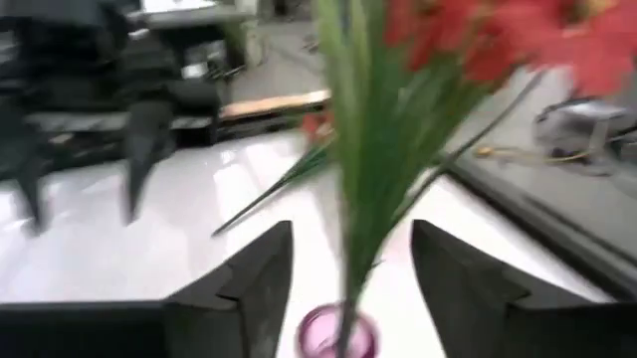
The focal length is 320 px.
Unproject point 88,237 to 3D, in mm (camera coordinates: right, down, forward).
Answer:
(-266, 64, 360)

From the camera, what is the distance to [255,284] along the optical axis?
0.212ft

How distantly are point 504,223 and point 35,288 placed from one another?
0.498 meters

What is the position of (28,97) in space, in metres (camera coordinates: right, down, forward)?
(-0.185, -0.052, 0.199)

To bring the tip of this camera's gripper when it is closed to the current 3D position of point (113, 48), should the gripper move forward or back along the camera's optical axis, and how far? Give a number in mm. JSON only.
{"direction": "forward", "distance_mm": 95}

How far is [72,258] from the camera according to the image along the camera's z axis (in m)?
0.334

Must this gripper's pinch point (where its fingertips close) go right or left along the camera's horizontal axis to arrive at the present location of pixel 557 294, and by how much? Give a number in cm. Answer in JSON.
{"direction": "right", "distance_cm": 3.4}

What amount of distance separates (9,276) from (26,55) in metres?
0.246

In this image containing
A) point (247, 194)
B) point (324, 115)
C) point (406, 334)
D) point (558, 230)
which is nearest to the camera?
point (406, 334)

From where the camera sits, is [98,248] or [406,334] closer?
[406,334]

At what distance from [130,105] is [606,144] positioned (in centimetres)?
306.8

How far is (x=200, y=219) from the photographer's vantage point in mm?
386

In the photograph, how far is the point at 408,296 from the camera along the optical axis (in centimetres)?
29.6

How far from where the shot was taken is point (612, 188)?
1.901 metres

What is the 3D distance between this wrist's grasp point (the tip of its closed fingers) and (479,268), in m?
0.045

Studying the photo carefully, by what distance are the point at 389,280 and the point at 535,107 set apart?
3289 millimetres

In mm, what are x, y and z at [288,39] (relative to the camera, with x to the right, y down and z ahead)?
(-541, -2224, 5027)

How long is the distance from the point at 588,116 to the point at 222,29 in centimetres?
290.2

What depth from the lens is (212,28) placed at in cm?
80.7

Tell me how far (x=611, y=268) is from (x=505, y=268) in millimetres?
334

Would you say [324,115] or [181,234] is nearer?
[181,234]

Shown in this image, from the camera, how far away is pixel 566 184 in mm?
1937

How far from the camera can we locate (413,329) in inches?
10.61

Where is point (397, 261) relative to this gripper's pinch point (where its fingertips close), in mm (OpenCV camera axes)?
(67, 64, 222)

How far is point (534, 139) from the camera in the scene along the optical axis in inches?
95.64

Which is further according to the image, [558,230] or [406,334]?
[558,230]

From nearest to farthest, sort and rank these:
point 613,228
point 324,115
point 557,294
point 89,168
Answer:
point 557,294
point 89,168
point 324,115
point 613,228
